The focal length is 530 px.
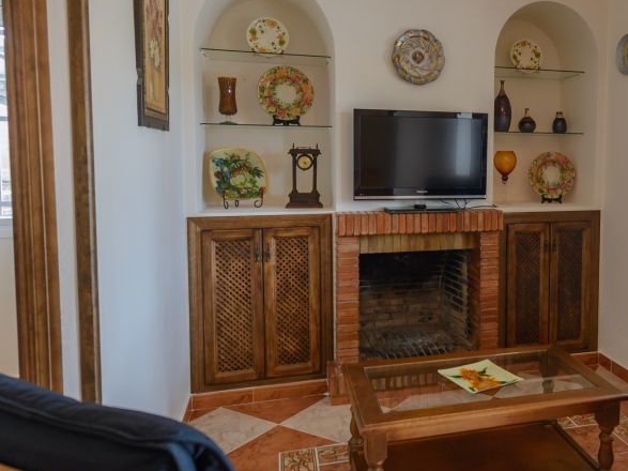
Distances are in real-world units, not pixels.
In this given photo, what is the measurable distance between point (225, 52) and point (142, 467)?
3034mm

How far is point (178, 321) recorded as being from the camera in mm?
3000

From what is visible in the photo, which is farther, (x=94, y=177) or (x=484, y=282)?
(x=484, y=282)

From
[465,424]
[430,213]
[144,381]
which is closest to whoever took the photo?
[465,424]

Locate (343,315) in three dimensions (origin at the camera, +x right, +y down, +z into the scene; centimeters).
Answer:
(22, 45, 319)

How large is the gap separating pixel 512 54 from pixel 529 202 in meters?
1.05

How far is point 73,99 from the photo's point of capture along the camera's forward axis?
5.23 feet

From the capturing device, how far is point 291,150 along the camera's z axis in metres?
3.47

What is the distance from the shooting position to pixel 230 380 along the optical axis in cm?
335

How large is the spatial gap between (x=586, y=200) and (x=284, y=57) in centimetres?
220

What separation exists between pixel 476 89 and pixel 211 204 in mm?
1794

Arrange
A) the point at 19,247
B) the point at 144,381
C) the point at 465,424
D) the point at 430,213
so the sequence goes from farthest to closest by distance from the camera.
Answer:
1. the point at 430,213
2. the point at 144,381
3. the point at 465,424
4. the point at 19,247

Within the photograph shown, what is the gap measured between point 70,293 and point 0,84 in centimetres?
238

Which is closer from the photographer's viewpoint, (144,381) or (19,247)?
(19,247)

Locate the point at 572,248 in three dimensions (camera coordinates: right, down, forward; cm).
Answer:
(174, 9, 326)

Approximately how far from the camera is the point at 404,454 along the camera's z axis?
2.29 metres

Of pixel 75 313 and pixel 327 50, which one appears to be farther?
pixel 327 50

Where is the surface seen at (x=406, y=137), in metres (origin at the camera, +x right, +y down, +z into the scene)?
(0.57, -0.59, 3.10)

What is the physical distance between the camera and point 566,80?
3.47m

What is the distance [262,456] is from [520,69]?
9.02 ft

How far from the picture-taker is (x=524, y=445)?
2218mm

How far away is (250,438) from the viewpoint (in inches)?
114

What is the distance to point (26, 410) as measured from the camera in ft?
2.75
